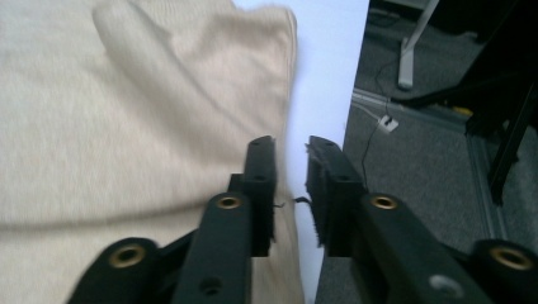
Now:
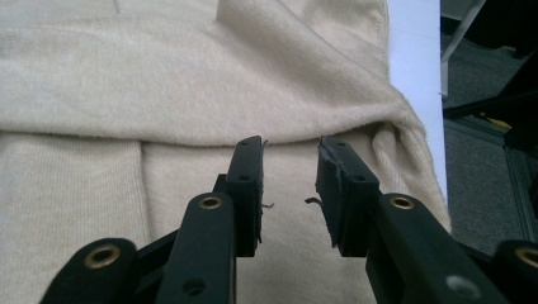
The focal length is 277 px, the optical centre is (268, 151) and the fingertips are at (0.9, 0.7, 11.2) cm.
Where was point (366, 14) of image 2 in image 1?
[273, 36]
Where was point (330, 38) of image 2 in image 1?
[231, 69]
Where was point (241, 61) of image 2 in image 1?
[126, 104]
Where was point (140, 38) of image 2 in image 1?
[8, 79]
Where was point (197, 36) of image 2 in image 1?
[78, 73]
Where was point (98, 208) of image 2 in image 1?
out of view
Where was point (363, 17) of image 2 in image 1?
[270, 39]
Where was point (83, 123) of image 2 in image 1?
out of view
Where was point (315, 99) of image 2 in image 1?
[189, 156]
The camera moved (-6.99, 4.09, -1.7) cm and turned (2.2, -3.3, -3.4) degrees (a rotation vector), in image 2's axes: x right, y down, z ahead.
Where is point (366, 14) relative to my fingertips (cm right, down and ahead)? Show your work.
Same point in image 1: (273, 36)
Lens distortion: small
With the camera's turn undone = (273, 36) rotated by (-2.2, 3.3, 3.4) degrees = (295, 49)
Parallax in x = 295 - 366 = -71 px
Pixels from centre = 295 - 268 = 27 px
Depth = (focal length * move right - pixels from centre * move ahead) / parallax = (277 * (-6.99) - 27 * (-1.7)) / (-71) = (-1936.23 - (-45.9)) / (-71) = -1890.33 / (-71) = 26.6 cm
Right of the camera ~ 9.5 cm
Down from the camera ~ -13.3 cm
Offset = (right, down, depth) - fingertips = (9.5, -13.3, 26.6) - (0.9, 0.7, 11.2) = (8.6, -14.0, 15.4) cm
Between the fingers? no
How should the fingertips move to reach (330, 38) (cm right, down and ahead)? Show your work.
Same point in image 1: (231, 69)
Lens distortion: small
With the camera's turn undone = (231, 69) rotated by (-2.2, 3.3, 3.4) degrees = (252, 79)
Parallax in x = 252 - 330 = -78 px
Pixels from centre = 252 - 268 = -16 px
Depth = (focal length * move right - pixels from centre * move ahead) / parallax = (277 * (-6.99) - (-16) * (-1.7)) / (-78) = (-1936.23 - 27.2) / (-78) = -1963.43 / (-78) = 25.2 cm
Right of the camera = (x - centre x) * depth / focal length = (330 - 268) * 25.2 / 277 = 5.6 cm
Down from the camera = (y - centre y) * depth / focal length = (38 - 151) * 25.2 / 277 = -10.3 cm
Offset = (right, down, depth) - fingertips = (5.6, -10.3, 25.2) - (0.9, 0.7, 11.2) = (4.7, -11.0, 14.0) cm
Between the fingers? no
